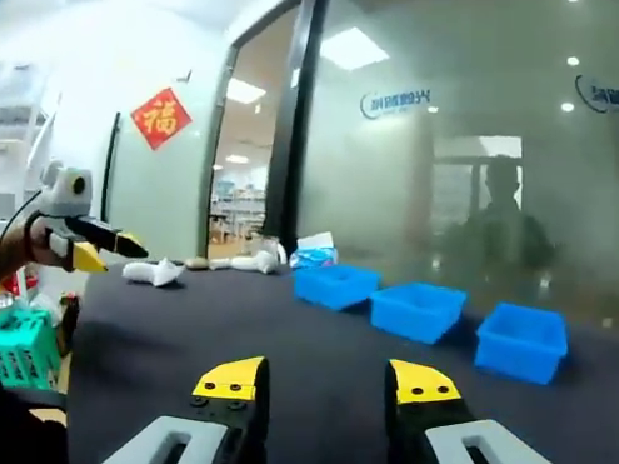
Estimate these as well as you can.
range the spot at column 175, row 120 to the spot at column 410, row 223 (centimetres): 162.7
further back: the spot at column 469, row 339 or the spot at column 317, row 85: spot at column 317, row 85
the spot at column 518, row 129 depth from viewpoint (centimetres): 42.7
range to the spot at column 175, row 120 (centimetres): 151.5
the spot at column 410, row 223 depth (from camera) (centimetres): 65.5
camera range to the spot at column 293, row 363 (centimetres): 27.1
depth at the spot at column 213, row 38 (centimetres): 154.0
